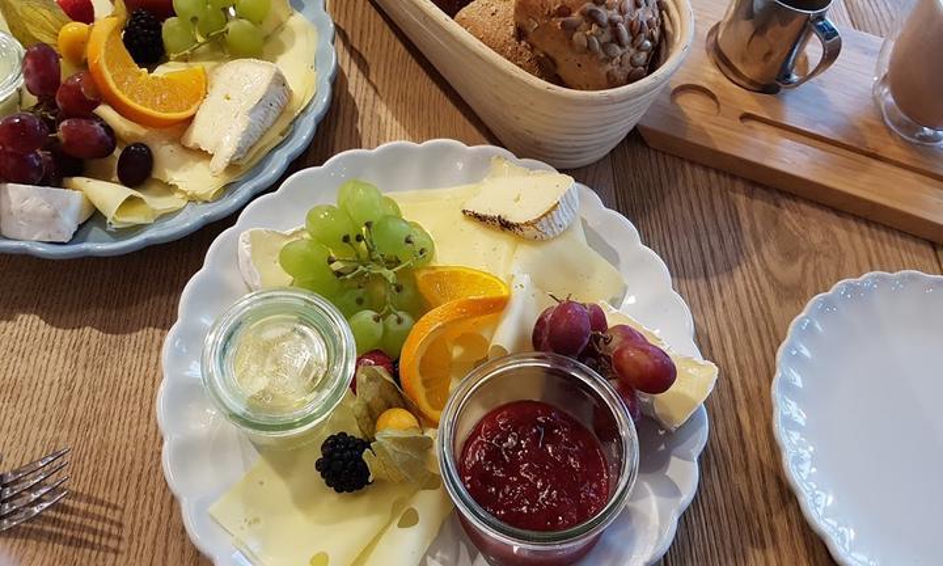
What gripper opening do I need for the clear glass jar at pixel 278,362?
3 inches
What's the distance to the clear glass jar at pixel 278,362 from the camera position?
20 inches
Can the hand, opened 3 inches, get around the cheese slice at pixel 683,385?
Yes
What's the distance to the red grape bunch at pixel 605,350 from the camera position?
20 inches
